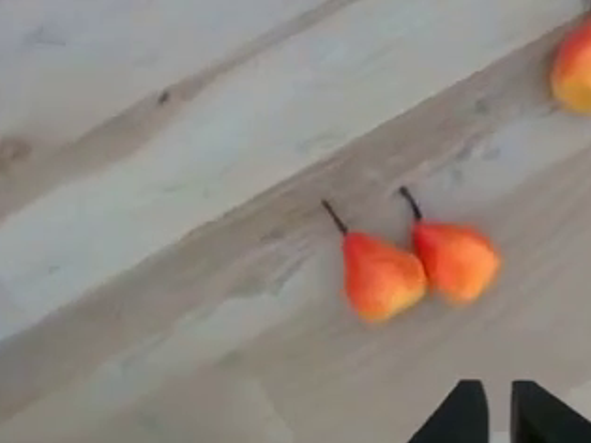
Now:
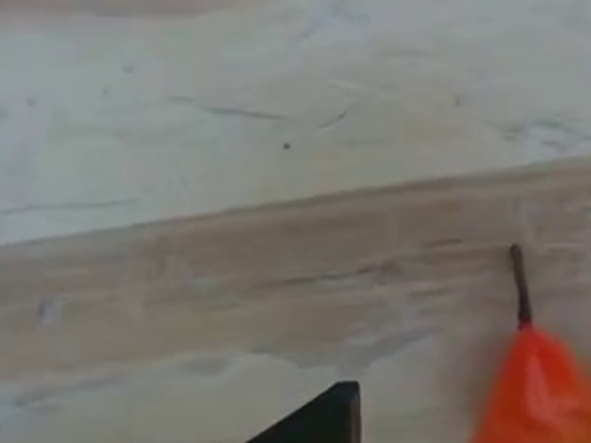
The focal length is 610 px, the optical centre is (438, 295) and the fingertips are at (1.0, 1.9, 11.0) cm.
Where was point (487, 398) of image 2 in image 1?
[346, 276]
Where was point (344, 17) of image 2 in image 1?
[208, 126]
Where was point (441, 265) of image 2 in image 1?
[297, 223]
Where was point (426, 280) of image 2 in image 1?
[293, 233]
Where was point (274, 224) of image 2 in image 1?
[210, 233]
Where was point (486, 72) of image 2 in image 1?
[282, 125]
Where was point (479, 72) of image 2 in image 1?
[279, 125]
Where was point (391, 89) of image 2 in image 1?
[241, 150]
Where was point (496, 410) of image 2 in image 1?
[350, 279]
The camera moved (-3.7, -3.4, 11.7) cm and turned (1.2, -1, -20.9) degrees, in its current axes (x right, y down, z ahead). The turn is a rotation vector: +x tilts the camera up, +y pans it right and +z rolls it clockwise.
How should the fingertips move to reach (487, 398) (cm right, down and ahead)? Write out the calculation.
Same point in image 1: (346, 276)
Lens distortion: small
Without the rotation = (346, 276) rotated by (-1.2, 1, 20.9) degrees = (367, 259)
Shift in y = 259 − 398 = -139 px
Pixels from centre = 259 − 295 = -36 px
Depth = (focal length × move down − pixels from centre × move ahead) ÷ shift = (610 × (-3.4) − (-36) × 11.7) ÷ (-139) = (-2074 − (-421.2)) ÷ (-139) = -1652.8 ÷ (-139) = 11.9 cm
Right of the camera = (x − centre x) × depth ÷ focal length = (487 − 438) × 11.9 ÷ 610 = 1.0 cm
Down from the camera = (y − centre y) × depth ÷ focal length = (398 − 295) × 11.9 ÷ 610 = 2.0 cm
Offset = (right, down, depth) − fingertips = (1.0, 2.0, 11.9) − (1.0, 1.9, 11.0) = (0.0, 0.1, 0.9) cm
If I closed now, would that point be between the fingertips? maybe
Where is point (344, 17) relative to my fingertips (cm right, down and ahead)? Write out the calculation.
Same point in image 1: (208, 126)
Lens distortion: small
Without the rotation = (208, 126) rotated by (-1.2, 1, 20.9) degrees = (293, 72)
Shift in y = 72 − 17 = 55 px
Pixels from centre = 72 − 295 = -223 px
Depth = (focal length × move down − pixels from centre × move ahead) ÷ shift = (610 × (-3.4) − (-223) × 11.7) ÷ 55 = (-2074 − (-2609.1)) ÷ 55 = 535.1 ÷ 55 = 9.7 cm
Right of the camera = (x − centre x) × depth ÷ focal length = (344 − 438) × 9.7 ÷ 610 = -1.5 cm
Down from the camera = (y − centre y) × depth ÷ focal length = (17 − 295) × 9.7 ÷ 610 = -4.4 cm
Offset = (right, down, depth) − fingertips = (-1.5, -4.4, 9.7) − (1.0, 1.9, 11.0) = (-2.5, -6.3, -1.3) cm
If I closed now, would that point be between the fingertips? no
